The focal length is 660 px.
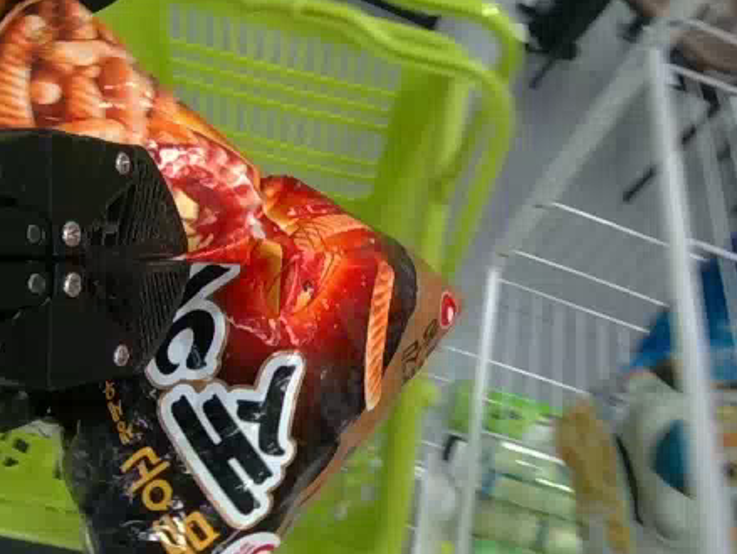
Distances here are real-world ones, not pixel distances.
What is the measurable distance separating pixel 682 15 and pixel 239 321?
37.6 centimetres

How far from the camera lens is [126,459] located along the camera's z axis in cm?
18.6

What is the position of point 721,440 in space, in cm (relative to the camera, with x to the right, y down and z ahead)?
(23.6, 11.0, 43.1)

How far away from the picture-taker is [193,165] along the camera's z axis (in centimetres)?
20.5

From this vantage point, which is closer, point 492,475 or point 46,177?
point 46,177

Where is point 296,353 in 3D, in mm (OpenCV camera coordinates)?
(-21, 23, 201)

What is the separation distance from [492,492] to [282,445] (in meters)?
0.594

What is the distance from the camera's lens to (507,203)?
178.1 centimetres

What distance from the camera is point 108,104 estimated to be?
8.02 inches

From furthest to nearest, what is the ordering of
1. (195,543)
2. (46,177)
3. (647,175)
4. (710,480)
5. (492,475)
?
(647,175) → (492,475) → (710,480) → (195,543) → (46,177)

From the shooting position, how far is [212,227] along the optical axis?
201 mm

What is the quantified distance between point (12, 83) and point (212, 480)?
13.1 cm

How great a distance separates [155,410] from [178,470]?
1.8 centimetres

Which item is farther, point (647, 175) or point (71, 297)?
point (647, 175)

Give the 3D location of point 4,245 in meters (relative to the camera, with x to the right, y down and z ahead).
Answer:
(-0.064, -0.006, 0.120)

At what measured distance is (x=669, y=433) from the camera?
461 millimetres

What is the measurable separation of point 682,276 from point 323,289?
196 mm

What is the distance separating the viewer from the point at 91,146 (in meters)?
0.142

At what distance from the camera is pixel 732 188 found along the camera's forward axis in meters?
2.020

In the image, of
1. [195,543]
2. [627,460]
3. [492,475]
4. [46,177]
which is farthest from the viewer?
[492,475]

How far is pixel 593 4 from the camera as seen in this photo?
1960mm

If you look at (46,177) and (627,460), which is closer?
(46,177)

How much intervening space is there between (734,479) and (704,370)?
18.7cm
